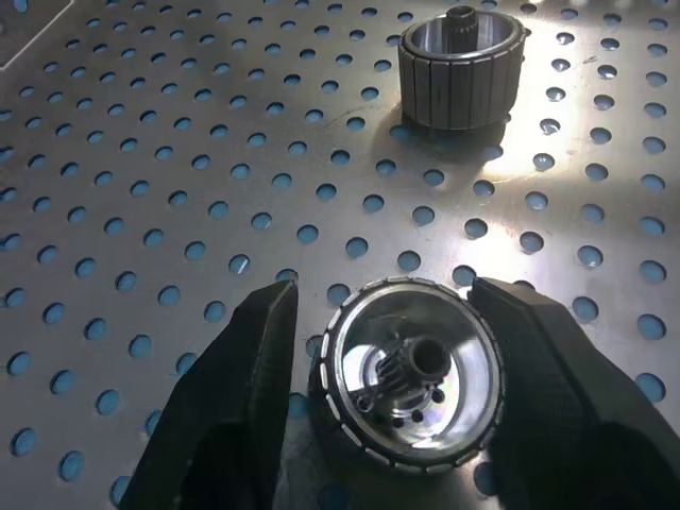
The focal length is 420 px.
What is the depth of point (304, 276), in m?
0.119
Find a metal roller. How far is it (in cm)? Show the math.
Position in the image: (410, 388)
Endpoints: (344, 306), (487, 442)
Apparent size = √((487 − 344)² + (442 − 306)²) = 197 px
Real size ≈ 4.0 cm
Distance from the camera = focal length × real size / apparent size = 420 × 4.0 / 197 = 8.5 cm
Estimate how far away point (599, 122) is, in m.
0.133
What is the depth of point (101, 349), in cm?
11.3
